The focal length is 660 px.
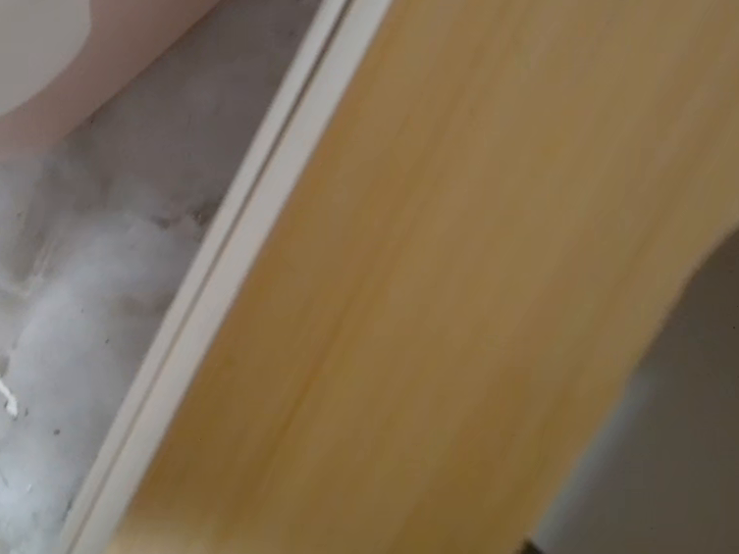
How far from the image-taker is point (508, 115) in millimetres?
78

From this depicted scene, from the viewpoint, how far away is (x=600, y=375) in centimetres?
8.7

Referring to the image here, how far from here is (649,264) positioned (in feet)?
0.28

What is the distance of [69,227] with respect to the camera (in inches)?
5.06

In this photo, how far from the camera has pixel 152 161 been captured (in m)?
0.13

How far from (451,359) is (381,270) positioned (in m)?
0.01

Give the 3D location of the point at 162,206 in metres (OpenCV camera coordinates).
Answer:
(-0.042, -0.013, 0.129)

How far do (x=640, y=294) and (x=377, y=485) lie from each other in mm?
35

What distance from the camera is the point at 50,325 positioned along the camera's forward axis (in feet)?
0.43

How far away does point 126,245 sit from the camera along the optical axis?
13.0 cm

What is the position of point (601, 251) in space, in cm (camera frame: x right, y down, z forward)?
(2.4, -0.3, 8.3)

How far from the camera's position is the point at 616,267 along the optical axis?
0.276 ft

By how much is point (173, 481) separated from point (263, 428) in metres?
0.01

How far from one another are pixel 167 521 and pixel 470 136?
5.5 centimetres

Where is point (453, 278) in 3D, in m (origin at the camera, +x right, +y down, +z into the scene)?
(0.008, 0.000, 0.081)

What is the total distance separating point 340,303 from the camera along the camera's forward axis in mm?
80

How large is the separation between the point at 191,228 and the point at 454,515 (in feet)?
0.23
